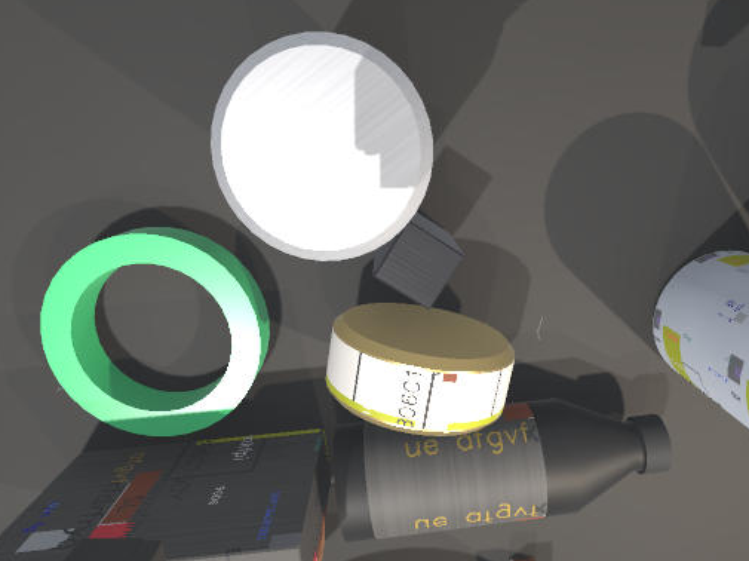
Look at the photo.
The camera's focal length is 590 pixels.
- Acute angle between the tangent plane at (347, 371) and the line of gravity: 39°
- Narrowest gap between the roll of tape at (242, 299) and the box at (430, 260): 6 cm
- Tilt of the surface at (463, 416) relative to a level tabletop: 24°
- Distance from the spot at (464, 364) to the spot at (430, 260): 4 cm
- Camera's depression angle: 77°
